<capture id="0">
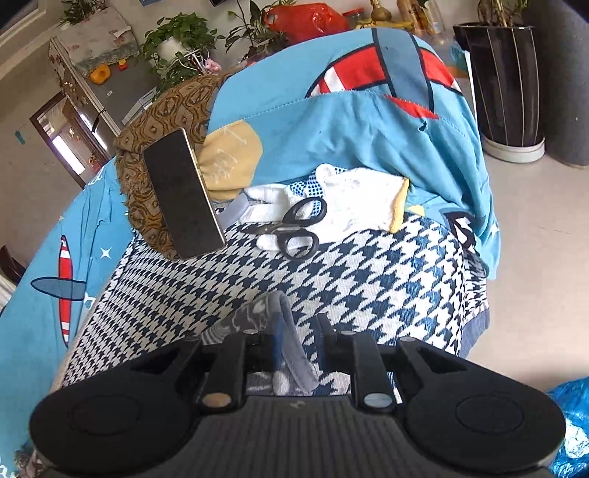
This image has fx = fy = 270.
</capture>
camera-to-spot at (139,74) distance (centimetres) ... 156
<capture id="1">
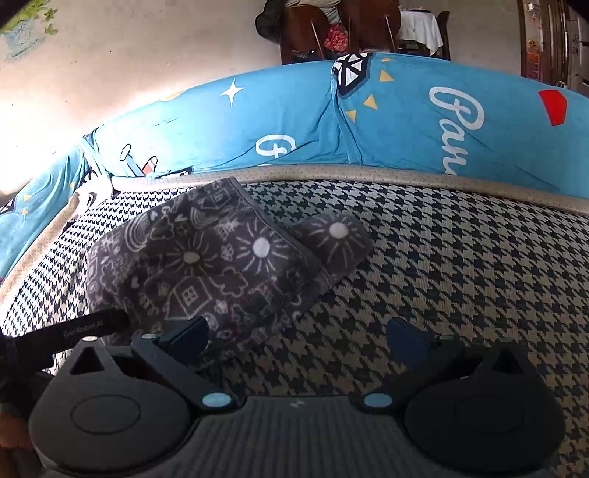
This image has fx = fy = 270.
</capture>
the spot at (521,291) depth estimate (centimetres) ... 21
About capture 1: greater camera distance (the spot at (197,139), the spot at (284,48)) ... spot at (284,48)
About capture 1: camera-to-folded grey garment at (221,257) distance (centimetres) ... 25
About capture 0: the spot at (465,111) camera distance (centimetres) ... 20
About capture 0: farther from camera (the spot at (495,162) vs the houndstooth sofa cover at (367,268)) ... spot at (495,162)
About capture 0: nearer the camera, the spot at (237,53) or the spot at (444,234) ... spot at (444,234)
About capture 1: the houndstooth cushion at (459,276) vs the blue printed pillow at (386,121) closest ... houndstooth cushion
